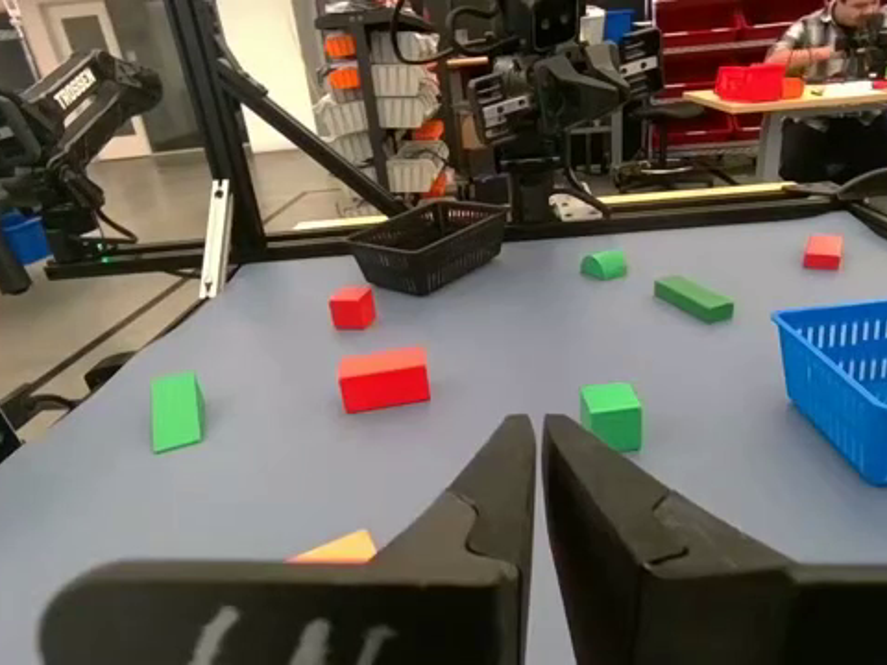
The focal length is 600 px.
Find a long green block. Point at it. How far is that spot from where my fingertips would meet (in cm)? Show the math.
Where the fingertips would meet: at (536, 436), depth ≈ 10.9 cm
Long green block: at (679, 292), depth ≈ 50.3 cm
Ahead = object depth − fingertip depth = 50.3 − 10.9 = 39.4 cm
Right of the fingertips ≈ 15.9 cm
Down from the fingertips ≈ -5.4 cm
Distance = √(ahead² + right² + down²) = √(39.4² + 15.9² + (-5.4)²) = 42.8 cm
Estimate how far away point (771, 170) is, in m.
2.476
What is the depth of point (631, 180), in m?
3.800
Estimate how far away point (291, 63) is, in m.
4.863
